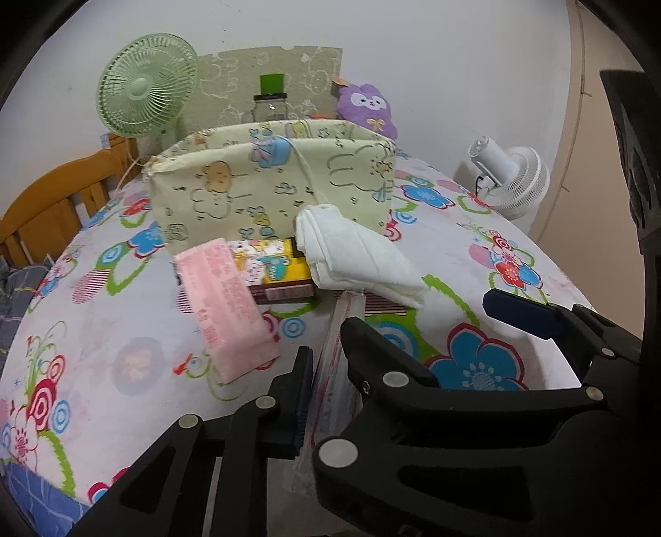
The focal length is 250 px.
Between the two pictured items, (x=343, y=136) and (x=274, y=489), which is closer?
(x=274, y=489)

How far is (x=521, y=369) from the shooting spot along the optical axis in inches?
5.32

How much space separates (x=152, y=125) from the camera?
301mm

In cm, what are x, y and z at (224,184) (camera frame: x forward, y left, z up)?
(15.6, 7.6, 7.3)

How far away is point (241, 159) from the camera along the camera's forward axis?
14.5 centimetres

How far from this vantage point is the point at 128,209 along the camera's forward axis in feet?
0.985

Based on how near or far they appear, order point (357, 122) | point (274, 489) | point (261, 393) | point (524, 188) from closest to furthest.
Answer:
1. point (274, 489)
2. point (261, 393)
3. point (357, 122)
4. point (524, 188)

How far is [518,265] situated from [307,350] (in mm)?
250

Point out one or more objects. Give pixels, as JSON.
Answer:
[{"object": "clear plastic packet", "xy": [337, 364]}]

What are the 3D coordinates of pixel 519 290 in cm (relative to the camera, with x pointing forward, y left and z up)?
(19.7, -17.8, -0.1)

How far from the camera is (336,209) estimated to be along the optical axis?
0.174 m

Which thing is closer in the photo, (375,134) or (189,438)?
(189,438)

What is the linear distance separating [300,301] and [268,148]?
10.8 cm

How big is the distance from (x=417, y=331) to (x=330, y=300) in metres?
0.063

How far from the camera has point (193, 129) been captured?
480 millimetres

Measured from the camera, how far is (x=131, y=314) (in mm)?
156

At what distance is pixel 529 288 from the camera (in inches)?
7.81

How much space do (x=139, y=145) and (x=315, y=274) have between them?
2.266 feet
